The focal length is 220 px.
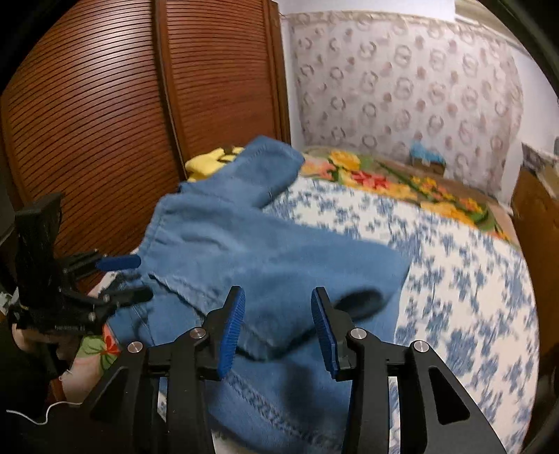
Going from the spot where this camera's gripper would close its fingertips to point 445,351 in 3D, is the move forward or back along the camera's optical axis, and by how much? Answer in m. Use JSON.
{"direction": "forward", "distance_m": 0.056}

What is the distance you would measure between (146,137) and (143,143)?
1.03 inches

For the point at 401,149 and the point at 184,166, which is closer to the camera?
the point at 184,166

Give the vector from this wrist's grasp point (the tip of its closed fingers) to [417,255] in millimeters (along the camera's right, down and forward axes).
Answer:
(238, -9, 191)

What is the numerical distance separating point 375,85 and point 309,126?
82.4cm

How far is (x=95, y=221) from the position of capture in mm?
576

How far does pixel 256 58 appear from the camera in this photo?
2.840 feet

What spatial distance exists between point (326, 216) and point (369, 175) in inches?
33.46

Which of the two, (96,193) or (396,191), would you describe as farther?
(396,191)

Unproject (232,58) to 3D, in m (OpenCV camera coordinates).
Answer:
(-0.215, -0.857, 0.759)

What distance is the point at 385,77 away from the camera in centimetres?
128.6

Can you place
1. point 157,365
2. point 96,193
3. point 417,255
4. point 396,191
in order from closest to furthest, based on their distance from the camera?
1. point 157,365
2. point 417,255
3. point 96,193
4. point 396,191

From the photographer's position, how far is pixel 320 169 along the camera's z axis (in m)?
1.14

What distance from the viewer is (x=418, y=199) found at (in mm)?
897

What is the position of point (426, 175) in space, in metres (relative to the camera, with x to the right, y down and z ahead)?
(0.921, -0.398, 1.091)

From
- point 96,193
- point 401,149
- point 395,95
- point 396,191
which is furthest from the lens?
point 401,149

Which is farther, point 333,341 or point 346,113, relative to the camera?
point 346,113

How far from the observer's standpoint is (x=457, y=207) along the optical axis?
83.1 centimetres

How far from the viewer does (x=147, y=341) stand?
17.0 cm

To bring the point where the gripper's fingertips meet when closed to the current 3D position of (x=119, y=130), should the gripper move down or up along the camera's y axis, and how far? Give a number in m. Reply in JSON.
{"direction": "up", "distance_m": 0.416}

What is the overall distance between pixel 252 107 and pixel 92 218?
913mm

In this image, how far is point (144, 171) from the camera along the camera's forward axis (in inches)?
27.25

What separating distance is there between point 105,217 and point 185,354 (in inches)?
31.81

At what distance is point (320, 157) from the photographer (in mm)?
1273

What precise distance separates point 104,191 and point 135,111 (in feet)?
1.01

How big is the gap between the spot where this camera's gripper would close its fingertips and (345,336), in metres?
0.06

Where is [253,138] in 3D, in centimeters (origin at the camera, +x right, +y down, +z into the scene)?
(-13.1, -54.0, 108.6)
